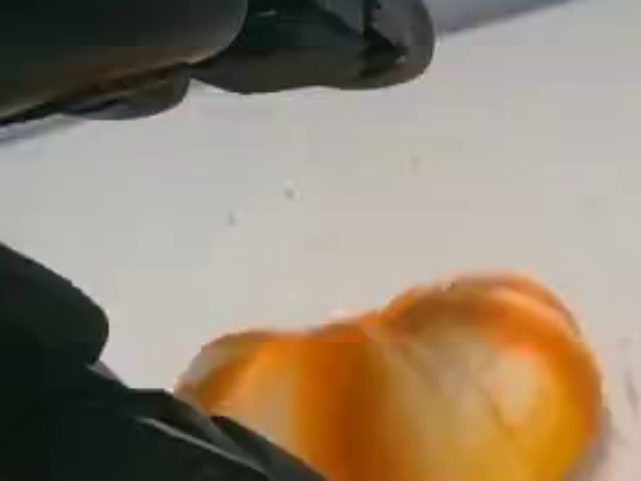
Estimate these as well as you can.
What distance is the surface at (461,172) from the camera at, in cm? 38.1
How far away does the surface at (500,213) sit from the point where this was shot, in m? 0.343
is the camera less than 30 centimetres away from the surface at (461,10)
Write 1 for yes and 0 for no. 0
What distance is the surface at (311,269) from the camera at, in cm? 34.6
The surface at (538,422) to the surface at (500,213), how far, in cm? 15.0
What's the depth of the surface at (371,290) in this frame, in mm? 321
